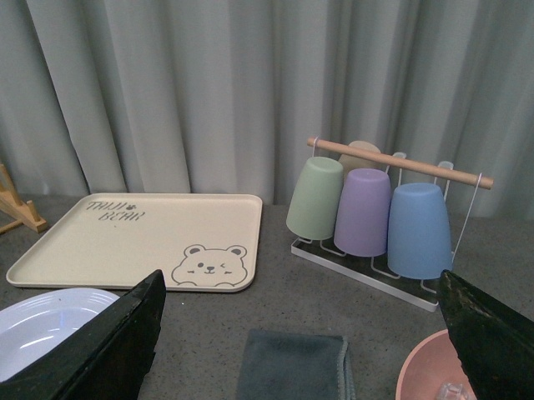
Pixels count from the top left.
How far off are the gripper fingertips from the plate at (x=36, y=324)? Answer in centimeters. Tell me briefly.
approx 44.1 cm
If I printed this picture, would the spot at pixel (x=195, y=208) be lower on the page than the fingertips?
No.
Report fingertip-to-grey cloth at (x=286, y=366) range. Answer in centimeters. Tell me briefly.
30.7 cm, roughly.
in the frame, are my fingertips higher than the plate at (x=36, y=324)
Yes.
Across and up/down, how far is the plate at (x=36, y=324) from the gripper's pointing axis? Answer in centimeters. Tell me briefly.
Shift 29.3 cm to the left and 26.2 cm down.
